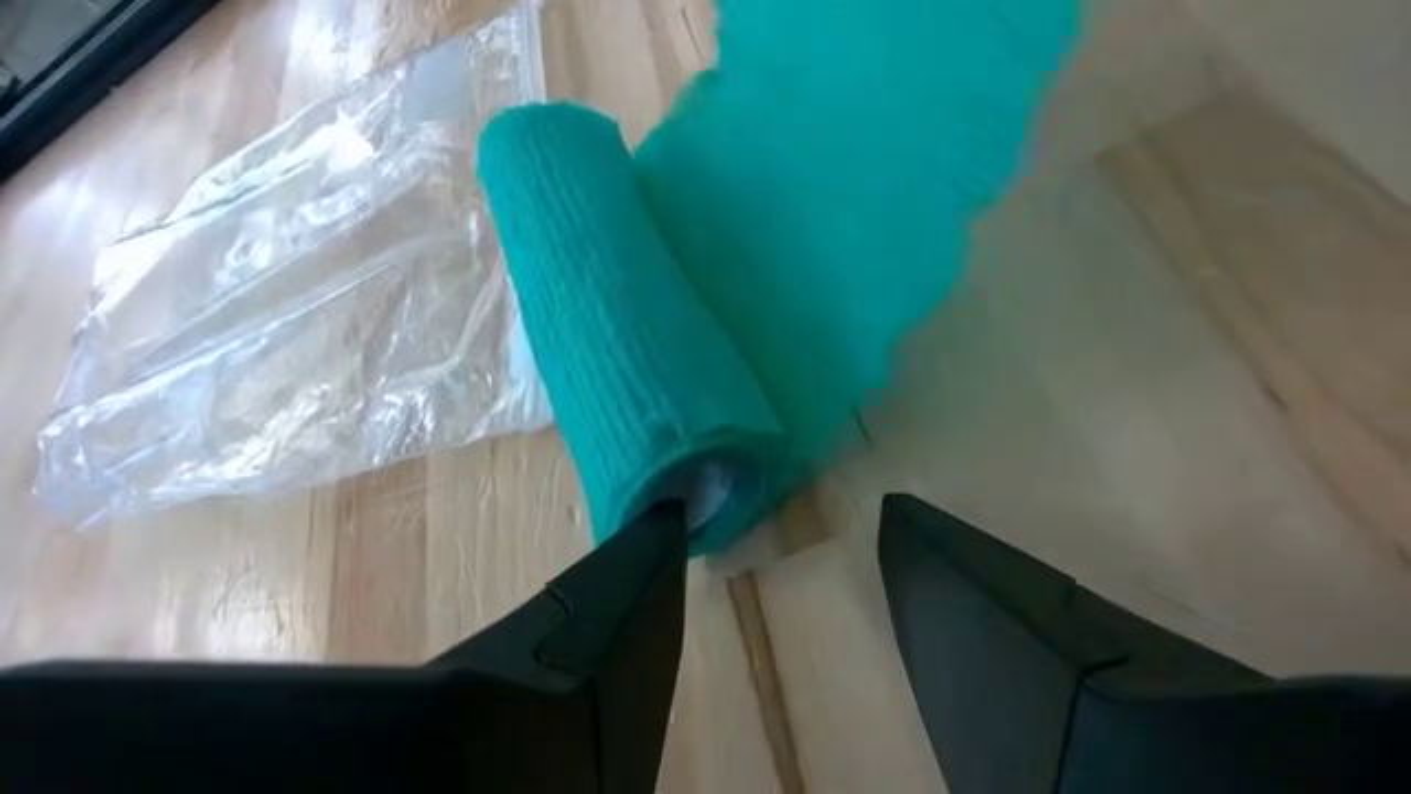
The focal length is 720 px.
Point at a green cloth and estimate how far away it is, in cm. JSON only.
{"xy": [733, 261], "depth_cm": 14.8}
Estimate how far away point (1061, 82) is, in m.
0.137
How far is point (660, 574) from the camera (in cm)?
8.2
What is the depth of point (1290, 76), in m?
0.117
